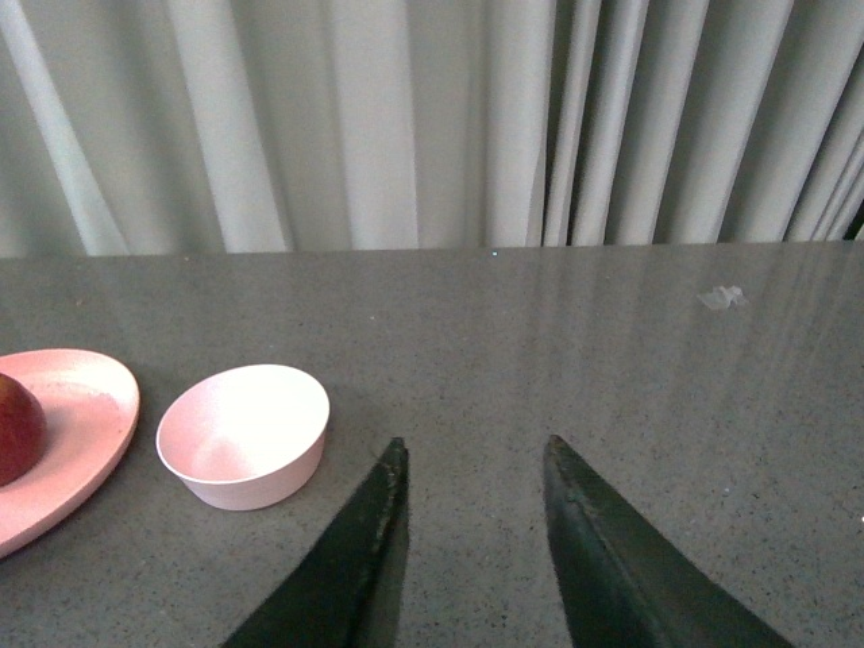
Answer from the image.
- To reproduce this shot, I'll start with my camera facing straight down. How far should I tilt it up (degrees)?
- 58 degrees
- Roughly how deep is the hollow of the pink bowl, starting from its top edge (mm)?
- 39 millimetres
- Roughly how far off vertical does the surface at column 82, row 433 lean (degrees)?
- 90 degrees
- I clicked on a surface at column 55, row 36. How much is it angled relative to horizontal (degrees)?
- 87 degrees
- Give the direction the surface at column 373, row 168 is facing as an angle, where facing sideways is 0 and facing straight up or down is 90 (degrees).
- 6 degrees
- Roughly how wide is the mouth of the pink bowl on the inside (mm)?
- 113 millimetres
